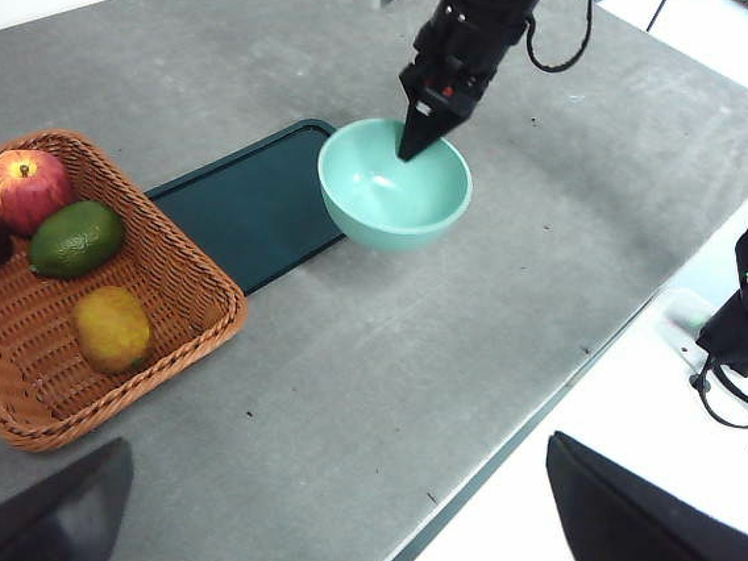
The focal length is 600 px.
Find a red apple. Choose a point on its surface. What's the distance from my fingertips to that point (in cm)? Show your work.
Where the fingertips would meet: pixel (346, 451), depth ≈ 12.3 cm
Red apple: pixel (29, 187), depth ≈ 50.6 cm
Forward = object depth - fingertip depth = 50.6 - 12.3 = 38.3 cm
Right of the fingertips ≈ -26.4 cm
Down from the fingertips ≈ -13.1 cm
Straight-line distance = √(forward² + right² + down²) = √(38.3² + (-26.4)² + (-13.1)²) = 48.3 cm
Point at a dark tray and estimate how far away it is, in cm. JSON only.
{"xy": [250, 207], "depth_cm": 62.5}
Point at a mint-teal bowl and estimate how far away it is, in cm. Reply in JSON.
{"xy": [389, 202], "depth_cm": 56.0}
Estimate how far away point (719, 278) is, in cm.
64.8
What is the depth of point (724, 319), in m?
0.56
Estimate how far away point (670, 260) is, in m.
0.66
